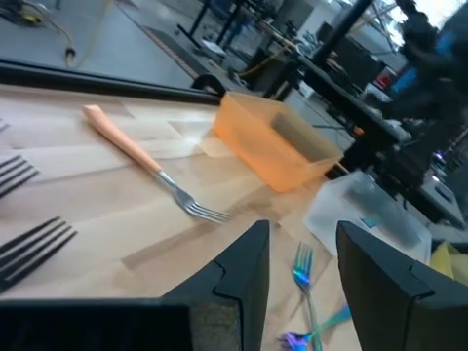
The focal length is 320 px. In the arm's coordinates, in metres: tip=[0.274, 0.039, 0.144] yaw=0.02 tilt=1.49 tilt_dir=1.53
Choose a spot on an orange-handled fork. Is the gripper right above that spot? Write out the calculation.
Orange-handled fork: pixel (146, 167)
Spot straight below the gripper: below the picture
Error right in the picture ≈ -0.079 m
Error up in the picture ≈ 0.226 m
Picture right, in the arm's axes = (cos(yaw), sin(yaw)) = (cos(0.02), sin(0.02)) = (1.000, 0.020)
Picture up, in the arm's axes = (-sin(yaw), cos(yaw)) = (-0.020, 1.000)
Move = error right × picture right + error up × picture up = -0.079 × (1.000, 0.020) + 0.226 × (-0.020, 1.000) = (-0.084, 0.224) m
New position = tip + move = (0.274, 0.039) + (-0.084, 0.224) = (0.190, 0.263) m
Length of the move = √((-0.084)² + 0.224²) = 0.239 m
Lined up (within 0.02 m)? 0.239 ≥ 0.02, so no
